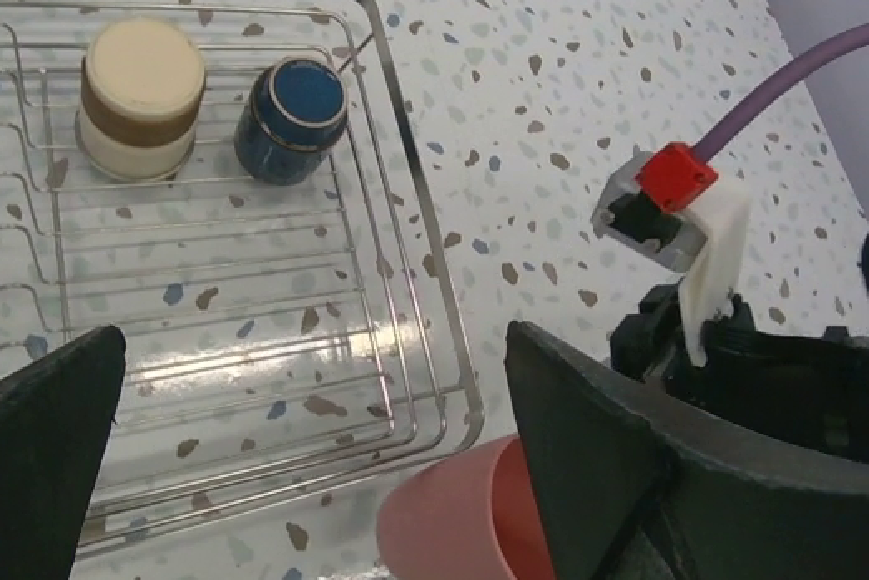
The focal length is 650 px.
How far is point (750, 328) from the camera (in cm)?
24.8
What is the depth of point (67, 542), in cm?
11.6
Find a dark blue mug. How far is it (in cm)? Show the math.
Position in the image: (294, 120)
Opposite edges: (246, 105), (338, 139)
Size in the image = sqrt((338 - 246)^2 + (139 - 105)^2) = 98 px
True size: about 6.2 cm
Depth = focal length * true size / size in the image = 650 * 6.2 / 98 = 41.1 cm
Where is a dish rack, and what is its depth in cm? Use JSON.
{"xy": [286, 316], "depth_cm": 45.5}
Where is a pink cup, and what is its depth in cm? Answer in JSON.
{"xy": [461, 532], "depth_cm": 28.8}
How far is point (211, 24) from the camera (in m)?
0.52
